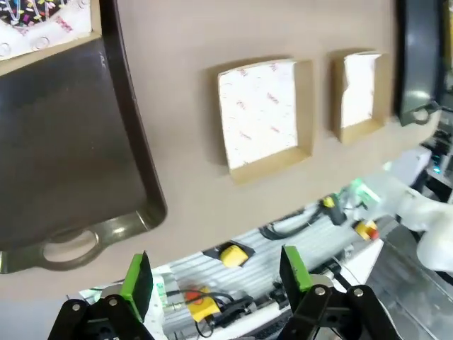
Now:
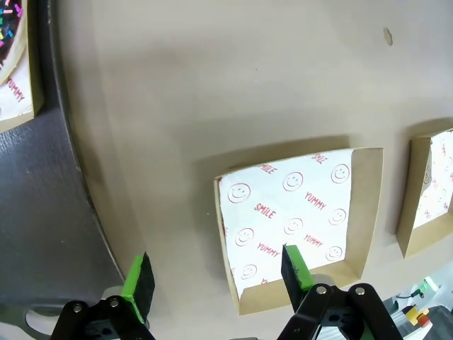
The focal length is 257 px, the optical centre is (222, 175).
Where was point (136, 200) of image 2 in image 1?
[157, 101]
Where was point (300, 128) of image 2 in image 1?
[260, 50]
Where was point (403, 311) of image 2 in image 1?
[352, 226]
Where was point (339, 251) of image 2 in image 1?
[292, 138]
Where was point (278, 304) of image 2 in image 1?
[258, 176]
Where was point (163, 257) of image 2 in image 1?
[174, 147]
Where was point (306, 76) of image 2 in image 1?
[262, 18]
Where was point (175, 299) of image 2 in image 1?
[181, 187]
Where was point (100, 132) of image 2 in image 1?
[133, 52]
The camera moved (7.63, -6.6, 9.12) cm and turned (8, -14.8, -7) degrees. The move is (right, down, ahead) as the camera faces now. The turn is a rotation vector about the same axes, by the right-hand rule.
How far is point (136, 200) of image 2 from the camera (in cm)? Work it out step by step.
Match in image 1: (157, 101)
Lens distortion: small
Without the rotation = (157, 101) rotated by (-8, 14.8, 7) degrees = (232, 137)
Parallax in x = 232 - 136 = 96 px
Pixels from centre = 232 - 222 = 10 px
Depth = (focal length * move right - pixels from centre * move ahead) / parallax = (257 * 7.63 - 10 * 9.12) / 96 = (1960.91 - 91.2) / 96 = 1869.71 / 96 = 19.5 cm
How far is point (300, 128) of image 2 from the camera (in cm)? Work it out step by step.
Match in image 1: (260, 50)
Lens distortion: too large to triangulate
Depth ~ 19.2 cm
